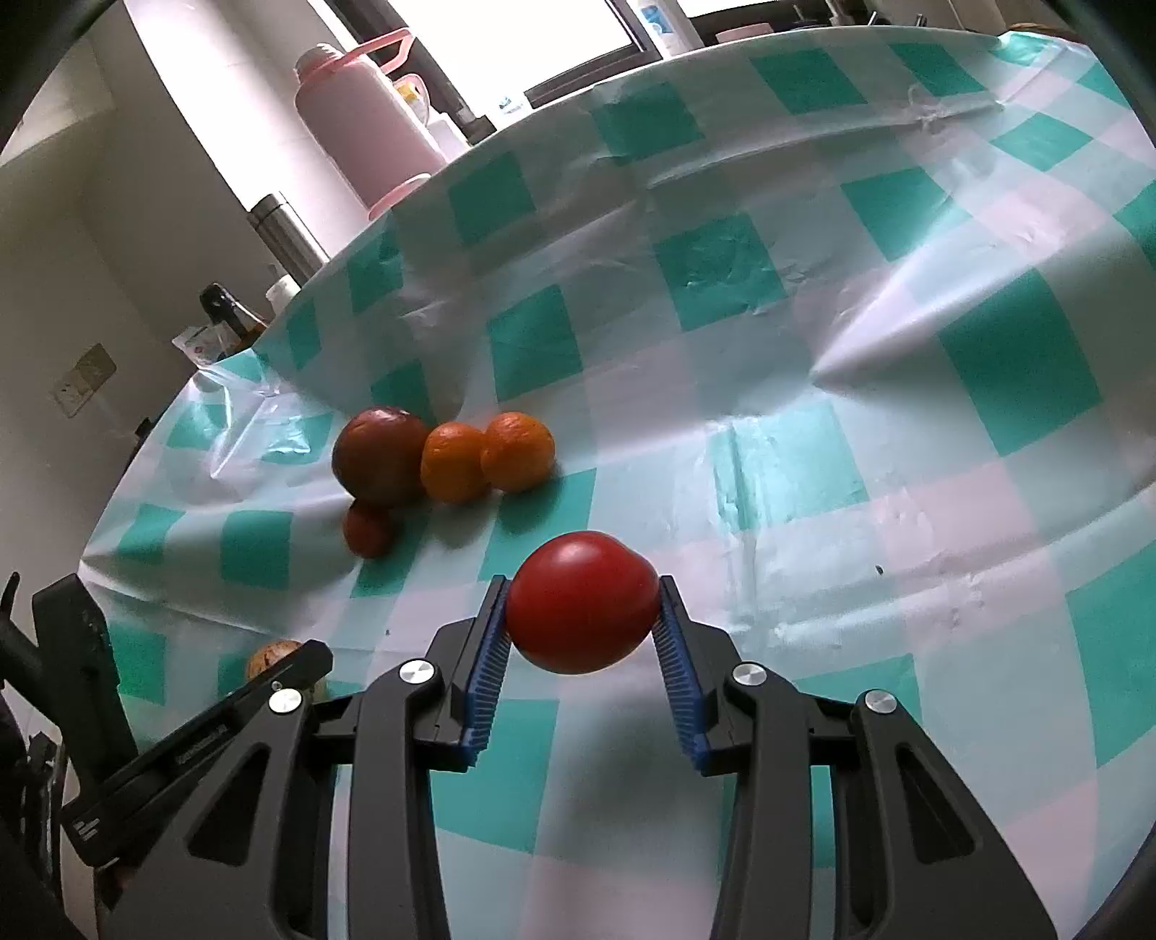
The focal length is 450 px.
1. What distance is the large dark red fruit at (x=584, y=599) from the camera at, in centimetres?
It's about 9.7 centimetres away.
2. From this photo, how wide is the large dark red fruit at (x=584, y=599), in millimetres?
About 34 millimetres across.
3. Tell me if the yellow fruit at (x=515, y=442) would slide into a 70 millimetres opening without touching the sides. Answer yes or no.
yes
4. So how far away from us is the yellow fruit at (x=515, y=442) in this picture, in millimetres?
Depth: 211 millimetres.
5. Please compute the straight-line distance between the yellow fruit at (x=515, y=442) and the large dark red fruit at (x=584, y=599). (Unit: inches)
Just about 5.0 inches.
